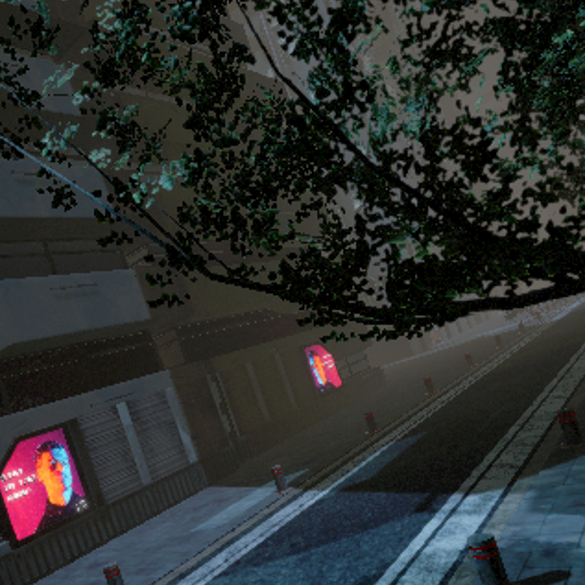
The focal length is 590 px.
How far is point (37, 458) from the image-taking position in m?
11.7

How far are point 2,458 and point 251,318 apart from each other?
13.8 meters

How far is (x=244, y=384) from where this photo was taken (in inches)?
773

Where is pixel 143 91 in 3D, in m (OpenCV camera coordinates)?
(-5.75, -7.33, 23.12)

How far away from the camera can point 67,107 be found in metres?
16.6

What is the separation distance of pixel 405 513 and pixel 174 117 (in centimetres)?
1702

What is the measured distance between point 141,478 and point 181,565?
513 centimetres

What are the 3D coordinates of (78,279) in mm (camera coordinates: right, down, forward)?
(-5468, -329, 14621)

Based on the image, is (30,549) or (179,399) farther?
(179,399)

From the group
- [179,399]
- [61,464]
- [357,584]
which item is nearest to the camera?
[357,584]

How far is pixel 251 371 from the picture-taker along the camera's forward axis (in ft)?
66.3

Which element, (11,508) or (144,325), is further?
(144,325)

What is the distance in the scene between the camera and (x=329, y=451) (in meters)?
15.7

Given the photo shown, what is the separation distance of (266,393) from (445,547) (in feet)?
44.8

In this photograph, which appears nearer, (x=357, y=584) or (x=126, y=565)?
(x=357, y=584)

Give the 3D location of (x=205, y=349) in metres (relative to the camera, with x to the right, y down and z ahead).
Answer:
(-3.13, 2.08, 20.82)

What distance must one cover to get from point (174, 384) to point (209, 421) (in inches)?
63.0

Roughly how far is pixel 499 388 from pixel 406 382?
9219mm

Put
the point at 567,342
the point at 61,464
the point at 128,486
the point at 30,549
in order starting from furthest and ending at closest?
1. the point at 567,342
2. the point at 128,486
3. the point at 61,464
4. the point at 30,549

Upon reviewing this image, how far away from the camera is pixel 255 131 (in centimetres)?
2641

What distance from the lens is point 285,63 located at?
4789 centimetres

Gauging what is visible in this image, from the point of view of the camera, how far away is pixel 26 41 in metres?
17.8

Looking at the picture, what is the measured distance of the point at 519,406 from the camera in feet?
47.4
